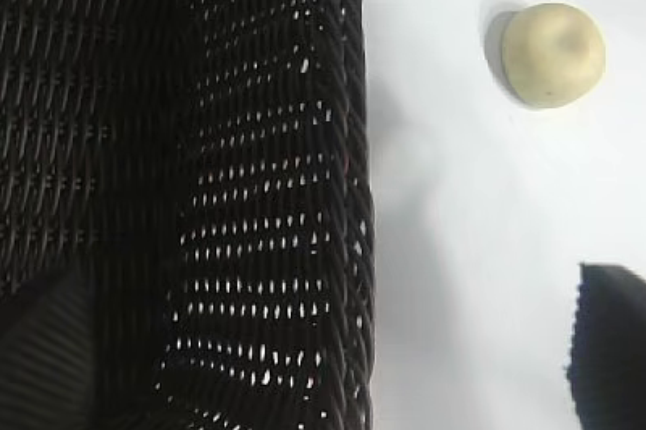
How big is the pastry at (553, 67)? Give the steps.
Physical span ≈ 7.8 cm
Edges: (553, 4), (553, 107)
Span in pixels = 107 - 4 = 103 px
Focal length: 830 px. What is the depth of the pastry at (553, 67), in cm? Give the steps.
Distance = focal length · physical span / span in pixels = 830 · 7.8 / 103 = 62.9 cm
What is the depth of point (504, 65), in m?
0.618
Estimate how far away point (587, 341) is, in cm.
11.8
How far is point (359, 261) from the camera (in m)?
0.310
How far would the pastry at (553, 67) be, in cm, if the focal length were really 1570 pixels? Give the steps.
Distance = focal length · physical span / span in pixels = 1570 · 7.8 / 103 = 118.9 cm
